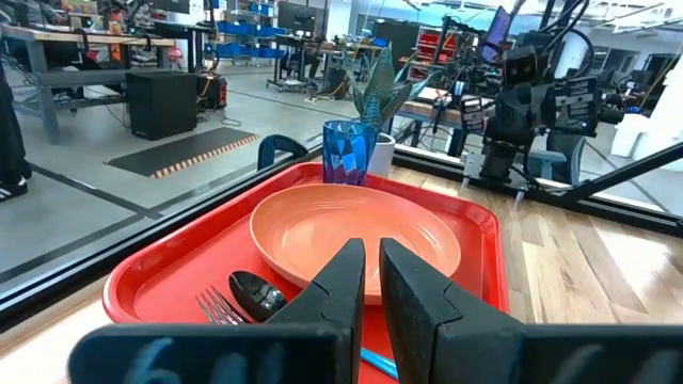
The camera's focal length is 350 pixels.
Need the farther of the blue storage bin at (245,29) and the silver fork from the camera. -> the blue storage bin
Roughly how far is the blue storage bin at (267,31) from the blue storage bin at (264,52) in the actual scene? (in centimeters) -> 34.6 cm
